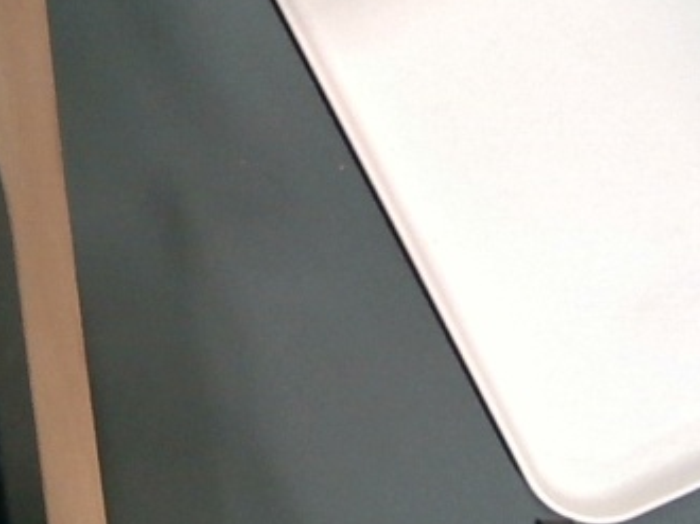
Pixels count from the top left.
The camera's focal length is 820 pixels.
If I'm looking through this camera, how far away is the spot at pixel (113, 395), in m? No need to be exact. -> 0.40
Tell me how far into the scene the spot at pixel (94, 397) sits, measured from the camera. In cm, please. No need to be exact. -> 40
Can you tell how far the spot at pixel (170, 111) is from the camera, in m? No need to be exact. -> 0.39
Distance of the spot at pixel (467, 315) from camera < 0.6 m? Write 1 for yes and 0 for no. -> 1
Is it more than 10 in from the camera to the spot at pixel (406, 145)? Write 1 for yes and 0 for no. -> 1
